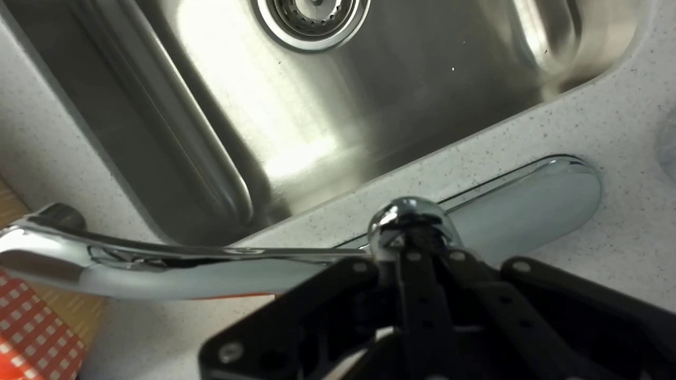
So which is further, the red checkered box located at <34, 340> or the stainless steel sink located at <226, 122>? The stainless steel sink.
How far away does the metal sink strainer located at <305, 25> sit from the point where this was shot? About 40.3 cm.
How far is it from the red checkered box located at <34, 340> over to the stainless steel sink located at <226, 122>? About 25.6 cm.
